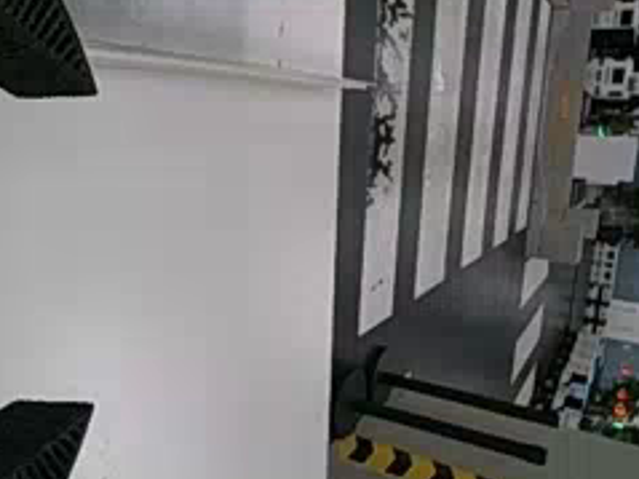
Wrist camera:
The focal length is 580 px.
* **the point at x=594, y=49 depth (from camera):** 8.33m
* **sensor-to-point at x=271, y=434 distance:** 0.68m
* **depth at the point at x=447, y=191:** 3.68m
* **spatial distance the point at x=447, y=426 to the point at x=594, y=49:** 7.61m
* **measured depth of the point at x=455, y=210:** 3.90m
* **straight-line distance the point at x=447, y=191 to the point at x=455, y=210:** 0.26m
